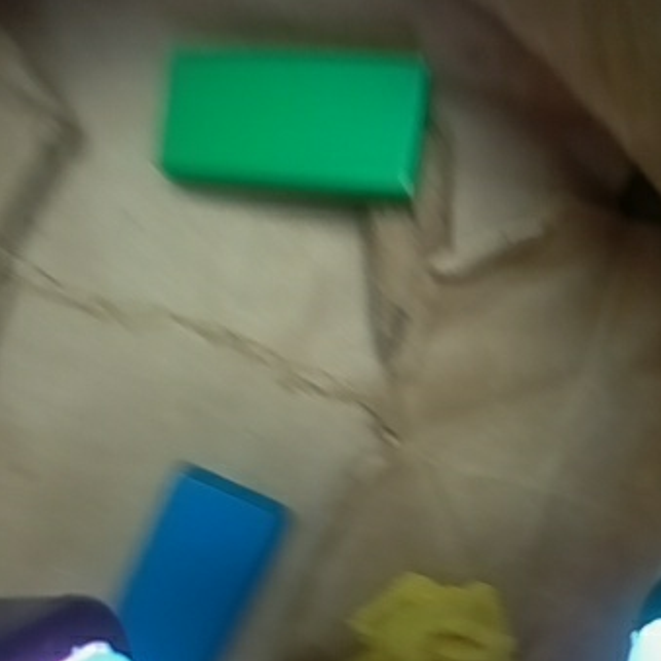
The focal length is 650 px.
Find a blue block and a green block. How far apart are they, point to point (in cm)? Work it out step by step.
Blue block: pixel (207, 556), depth ≈ 16.0 cm
Green block: pixel (328, 123), depth ≈ 14.2 cm
Offset across the image ≈ 10.5 cm
Depth offset = 16.0 - 14.2 = 1.8 cm
Straight-line distance = √(offset across the image² + depth offset²) = √(10.5² + 1.8²) = 10.7 cm
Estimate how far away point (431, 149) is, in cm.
15.3
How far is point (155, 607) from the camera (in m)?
0.16
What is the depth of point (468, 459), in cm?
17.6
